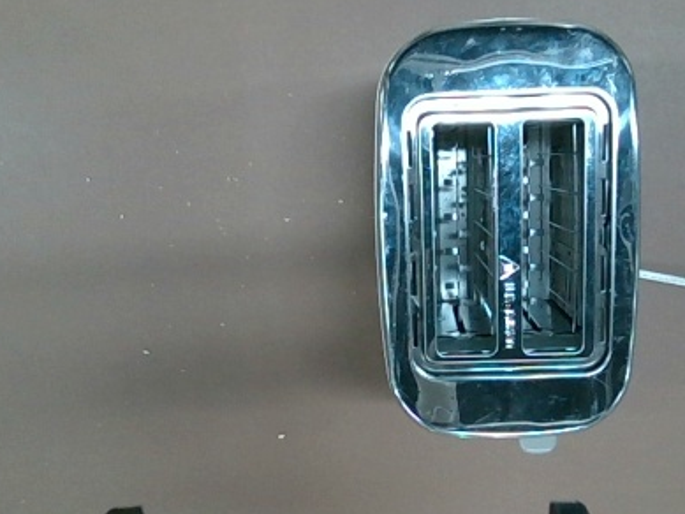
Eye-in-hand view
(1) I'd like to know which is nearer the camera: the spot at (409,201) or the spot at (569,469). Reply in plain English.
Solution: Looks like the spot at (409,201).
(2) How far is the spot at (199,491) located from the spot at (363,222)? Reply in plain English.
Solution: Somewhere around 29.3cm.
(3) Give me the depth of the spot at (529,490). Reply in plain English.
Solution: I'd say 60.3cm.
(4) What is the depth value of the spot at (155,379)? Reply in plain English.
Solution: Looks like 62.5cm.
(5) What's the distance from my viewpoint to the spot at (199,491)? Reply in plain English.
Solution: 63.6cm from the camera.
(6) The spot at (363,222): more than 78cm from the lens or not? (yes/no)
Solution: no
